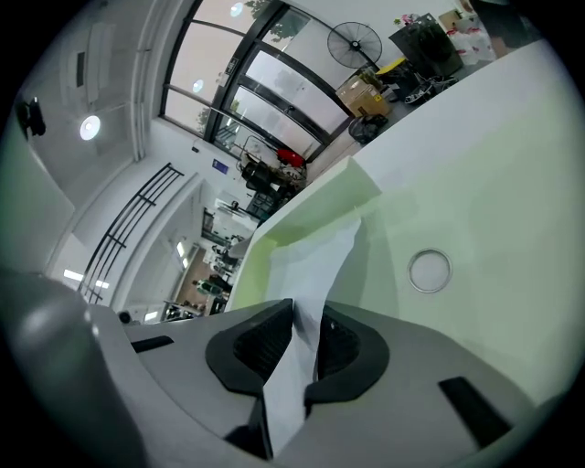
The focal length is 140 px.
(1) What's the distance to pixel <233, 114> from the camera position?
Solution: 91.4 inches
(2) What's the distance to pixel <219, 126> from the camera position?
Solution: 99.9 inches
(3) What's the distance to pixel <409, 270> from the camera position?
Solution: 3.2 inches
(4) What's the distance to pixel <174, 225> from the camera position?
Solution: 124.2 inches
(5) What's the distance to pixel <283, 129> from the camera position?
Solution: 101.0 inches
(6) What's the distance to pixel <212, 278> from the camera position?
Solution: 110.0 inches
